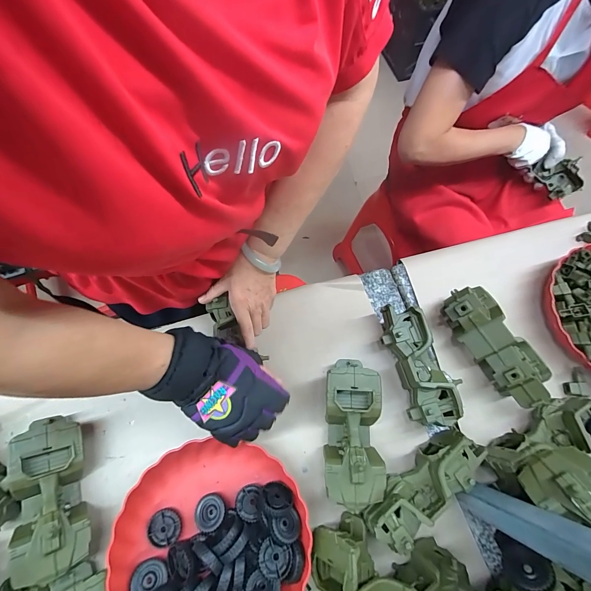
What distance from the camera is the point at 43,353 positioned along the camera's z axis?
0.200 m

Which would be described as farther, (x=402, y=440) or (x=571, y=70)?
(x=571, y=70)

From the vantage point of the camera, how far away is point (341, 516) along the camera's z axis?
0.416 metres

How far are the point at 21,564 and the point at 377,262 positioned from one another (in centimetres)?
135.7

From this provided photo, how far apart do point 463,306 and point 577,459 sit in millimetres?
217

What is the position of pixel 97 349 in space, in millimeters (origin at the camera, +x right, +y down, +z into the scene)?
(-153, 41, 238)

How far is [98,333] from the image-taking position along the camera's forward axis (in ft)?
0.801

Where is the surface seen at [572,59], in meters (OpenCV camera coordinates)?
(0.516, -0.439, 0.573)

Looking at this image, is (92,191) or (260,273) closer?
(92,191)

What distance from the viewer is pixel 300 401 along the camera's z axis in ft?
1.601

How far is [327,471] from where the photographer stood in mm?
397

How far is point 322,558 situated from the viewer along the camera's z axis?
384 mm

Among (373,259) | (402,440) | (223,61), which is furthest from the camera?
(373,259)

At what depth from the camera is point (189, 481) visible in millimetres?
443

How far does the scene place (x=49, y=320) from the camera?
8.28 inches

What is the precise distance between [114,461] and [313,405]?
1.005 feet

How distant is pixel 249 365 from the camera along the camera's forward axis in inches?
15.03

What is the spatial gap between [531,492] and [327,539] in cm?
24.3

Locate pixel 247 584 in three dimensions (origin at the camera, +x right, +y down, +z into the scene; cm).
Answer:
(-5.8, 35.1, 37.4)

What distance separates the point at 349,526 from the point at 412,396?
0.631ft

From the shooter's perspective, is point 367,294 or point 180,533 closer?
point 180,533

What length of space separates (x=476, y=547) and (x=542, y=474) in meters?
0.172

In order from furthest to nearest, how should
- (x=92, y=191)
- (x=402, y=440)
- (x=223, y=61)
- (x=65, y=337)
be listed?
(x=402, y=440) > (x=65, y=337) > (x=223, y=61) > (x=92, y=191)
